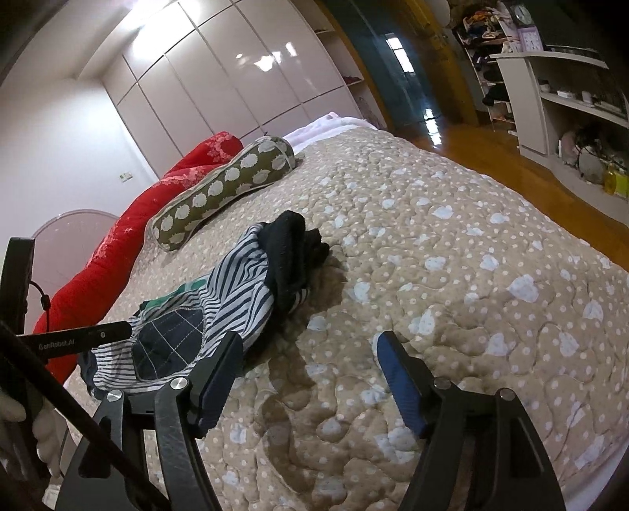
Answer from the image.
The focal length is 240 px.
Depth reading at the pants seen at <236, 291>?
15.5cm
Can you tell if the spot at pixel <224, 195> is closer to the camera than the spot at pixel <313, 84>?
yes
camera to the spot at pixel <175, 90> distance pls
157.6cm
Find which of the spot at pixel <499, 159> and the spot at pixel <246, 119> lies farther from the camera.
the spot at pixel <246, 119>
